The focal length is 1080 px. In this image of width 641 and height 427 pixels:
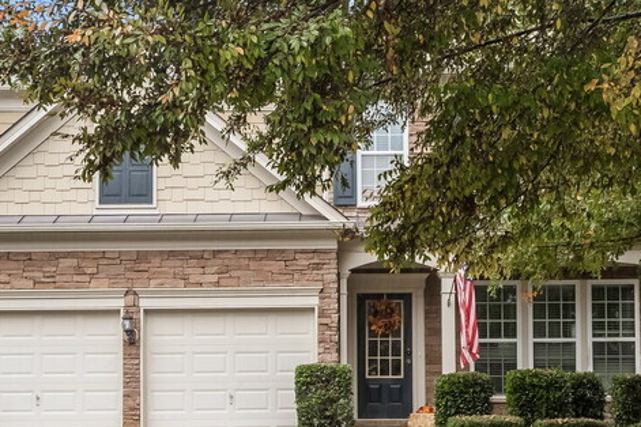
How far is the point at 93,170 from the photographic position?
27.0 feet

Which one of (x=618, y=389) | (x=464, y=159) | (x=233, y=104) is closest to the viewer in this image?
(x=233, y=104)

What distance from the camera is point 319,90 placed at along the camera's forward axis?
7.70m

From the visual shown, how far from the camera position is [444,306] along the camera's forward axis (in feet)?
55.2

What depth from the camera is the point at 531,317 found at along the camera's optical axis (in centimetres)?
1777

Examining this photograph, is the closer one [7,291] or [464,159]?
[464,159]

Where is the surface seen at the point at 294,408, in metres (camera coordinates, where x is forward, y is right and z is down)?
(15.84, -0.38, 2.87)

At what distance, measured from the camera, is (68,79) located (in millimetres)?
7674

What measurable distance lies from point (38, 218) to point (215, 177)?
267cm

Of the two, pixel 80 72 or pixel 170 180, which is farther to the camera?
pixel 170 180

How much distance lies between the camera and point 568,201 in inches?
495

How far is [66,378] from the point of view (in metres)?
15.8

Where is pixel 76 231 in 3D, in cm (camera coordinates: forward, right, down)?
(1557, -353, 27)

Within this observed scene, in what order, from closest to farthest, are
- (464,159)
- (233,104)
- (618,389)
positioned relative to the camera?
(233,104), (464,159), (618,389)

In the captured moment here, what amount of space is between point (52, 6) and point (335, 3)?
6.81ft

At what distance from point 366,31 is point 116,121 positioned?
1.97 meters

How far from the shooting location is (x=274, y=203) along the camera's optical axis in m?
15.9

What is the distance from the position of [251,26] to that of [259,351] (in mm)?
9475

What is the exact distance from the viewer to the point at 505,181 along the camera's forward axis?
9.43 meters

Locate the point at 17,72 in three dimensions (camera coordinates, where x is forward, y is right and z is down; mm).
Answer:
(7634, -2156, -1001)

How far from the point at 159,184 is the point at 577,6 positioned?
339 inches

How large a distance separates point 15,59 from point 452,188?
4044 mm
